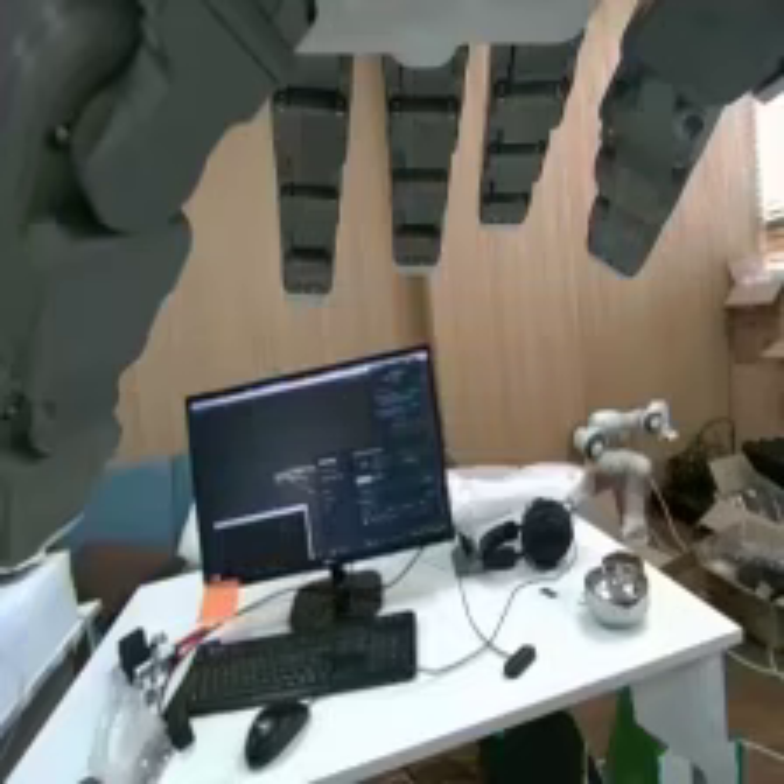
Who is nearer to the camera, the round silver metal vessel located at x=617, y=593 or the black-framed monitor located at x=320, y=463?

round silver metal vessel

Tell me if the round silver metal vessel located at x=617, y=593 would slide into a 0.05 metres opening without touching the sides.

No.

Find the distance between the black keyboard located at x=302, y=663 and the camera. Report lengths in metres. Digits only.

0.859

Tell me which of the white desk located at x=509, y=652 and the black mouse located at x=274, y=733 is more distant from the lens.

white desk

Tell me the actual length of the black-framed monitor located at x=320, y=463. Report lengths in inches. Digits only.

20.9

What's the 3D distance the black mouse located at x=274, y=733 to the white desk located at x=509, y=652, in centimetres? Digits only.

39.3

